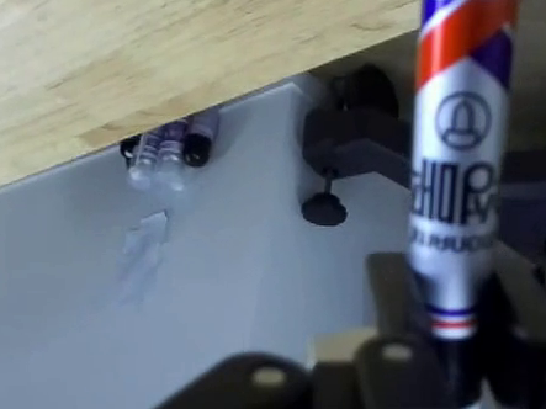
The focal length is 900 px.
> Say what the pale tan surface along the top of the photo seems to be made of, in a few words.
Light-coloured wood
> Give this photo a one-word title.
Workbench
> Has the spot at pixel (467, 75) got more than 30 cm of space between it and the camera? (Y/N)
N
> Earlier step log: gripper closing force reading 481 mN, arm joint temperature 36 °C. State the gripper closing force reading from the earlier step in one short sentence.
The gripper closing force reading was 481 mN.
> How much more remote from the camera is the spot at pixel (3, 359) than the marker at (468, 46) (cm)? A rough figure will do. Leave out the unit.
179
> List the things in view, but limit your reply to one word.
Markers
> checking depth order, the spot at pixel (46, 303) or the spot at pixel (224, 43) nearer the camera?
spot at pixel (224, 43)
